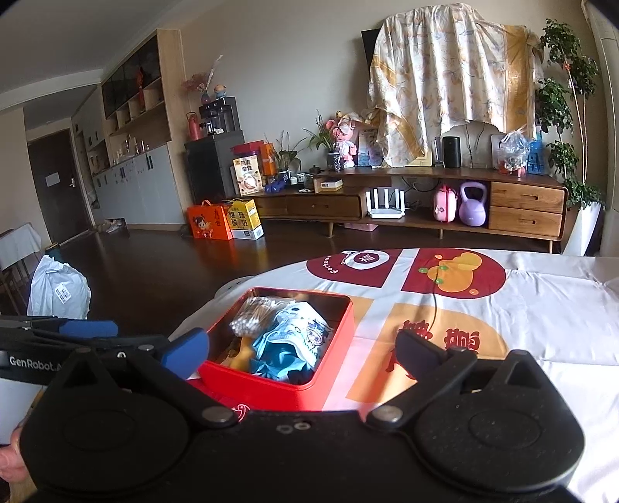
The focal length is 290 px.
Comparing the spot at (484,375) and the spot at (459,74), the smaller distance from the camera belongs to the spot at (484,375).
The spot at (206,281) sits 184 centimetres from the camera.
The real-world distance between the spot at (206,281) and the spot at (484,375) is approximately 190 centimetres.
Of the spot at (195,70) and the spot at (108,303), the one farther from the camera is the spot at (195,70).
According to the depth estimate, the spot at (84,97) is 300 centimetres from the camera.
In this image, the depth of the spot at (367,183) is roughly 188 centimetres.
